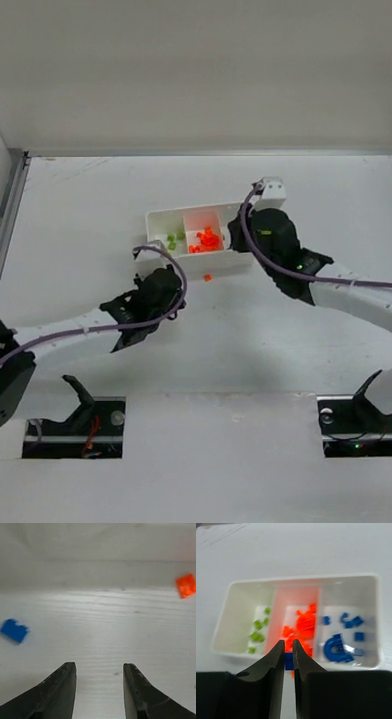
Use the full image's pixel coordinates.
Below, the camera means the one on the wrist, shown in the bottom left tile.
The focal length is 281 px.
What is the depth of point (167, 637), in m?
0.219
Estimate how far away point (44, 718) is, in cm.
8.3
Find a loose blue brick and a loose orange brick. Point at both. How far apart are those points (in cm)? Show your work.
Loose blue brick: pixel (13, 630), depth ≈ 17.8 cm
Loose orange brick: pixel (187, 586), depth ≈ 22.3 cm
Gap in the image plane ≈ 12.8 cm
Depth gap = 22.3 − 17.8 = 4.5 cm
Straight-line distance = √(gap in the image plane² + depth gap²) = √(12.8² + 4.5²) = 13.6 cm
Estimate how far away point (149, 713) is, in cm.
8.1
